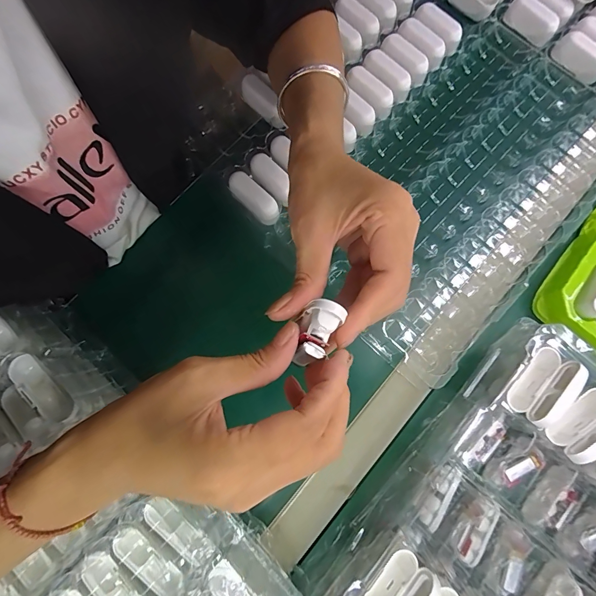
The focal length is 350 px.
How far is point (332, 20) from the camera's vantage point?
1.001 feet

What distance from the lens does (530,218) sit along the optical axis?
0.393 metres

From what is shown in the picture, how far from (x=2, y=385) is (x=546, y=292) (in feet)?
1.740

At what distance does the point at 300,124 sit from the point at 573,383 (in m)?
0.301

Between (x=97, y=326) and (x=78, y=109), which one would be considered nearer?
(x=78, y=109)

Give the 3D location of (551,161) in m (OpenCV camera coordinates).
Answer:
(0.295, -0.159, 0.407)

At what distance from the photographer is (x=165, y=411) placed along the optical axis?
0.158 metres

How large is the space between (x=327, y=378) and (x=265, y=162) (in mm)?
277

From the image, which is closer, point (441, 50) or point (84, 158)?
point (84, 158)

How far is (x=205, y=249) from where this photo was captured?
1.429ft

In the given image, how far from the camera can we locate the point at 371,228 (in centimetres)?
18.6

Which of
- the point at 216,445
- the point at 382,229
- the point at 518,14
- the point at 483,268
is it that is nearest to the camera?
the point at 216,445

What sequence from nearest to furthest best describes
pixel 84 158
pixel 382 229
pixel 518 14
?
1. pixel 382 229
2. pixel 84 158
3. pixel 518 14

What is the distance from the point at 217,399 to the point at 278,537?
0.790 feet

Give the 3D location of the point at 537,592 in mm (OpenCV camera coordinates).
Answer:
(217, 267, 317)

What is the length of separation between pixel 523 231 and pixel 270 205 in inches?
11.10

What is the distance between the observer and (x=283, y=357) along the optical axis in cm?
18.0

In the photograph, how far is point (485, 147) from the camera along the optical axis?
40.4 centimetres

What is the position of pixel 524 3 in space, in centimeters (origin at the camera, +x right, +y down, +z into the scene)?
(27.0, -35.1, 41.6)

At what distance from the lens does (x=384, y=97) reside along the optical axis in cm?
39.2

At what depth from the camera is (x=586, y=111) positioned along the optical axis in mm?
412

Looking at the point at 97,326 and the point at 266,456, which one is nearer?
the point at 266,456

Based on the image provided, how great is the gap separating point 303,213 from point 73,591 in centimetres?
32.6
